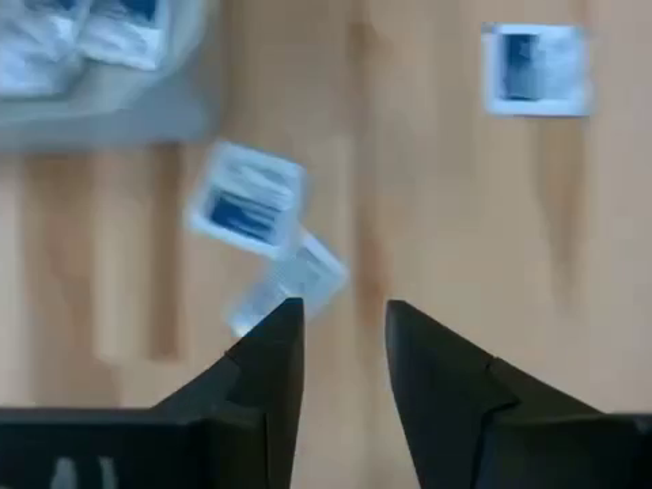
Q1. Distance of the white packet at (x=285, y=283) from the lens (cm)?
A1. 22.5 centimeters

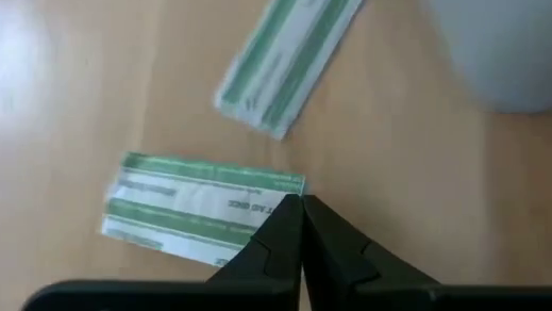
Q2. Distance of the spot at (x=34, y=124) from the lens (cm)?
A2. 15.4 centimeters

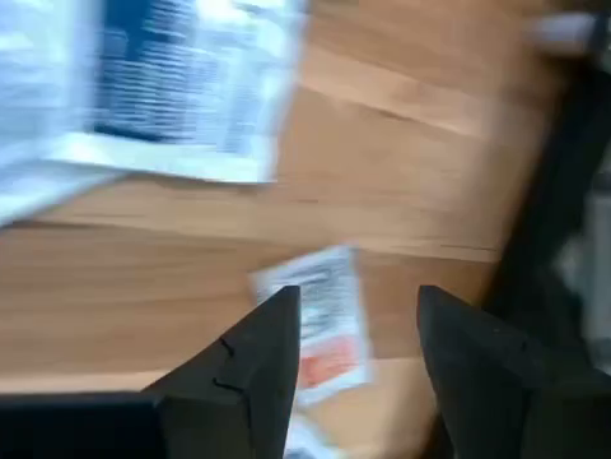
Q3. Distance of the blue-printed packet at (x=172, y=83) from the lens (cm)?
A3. 10.2 centimeters

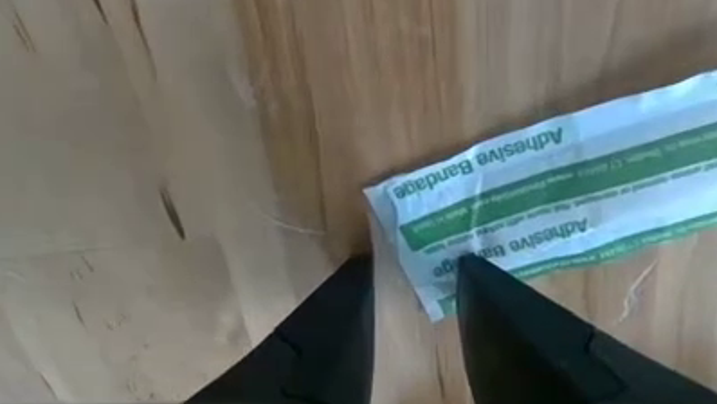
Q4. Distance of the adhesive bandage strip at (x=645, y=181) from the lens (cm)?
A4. 9.4 centimeters

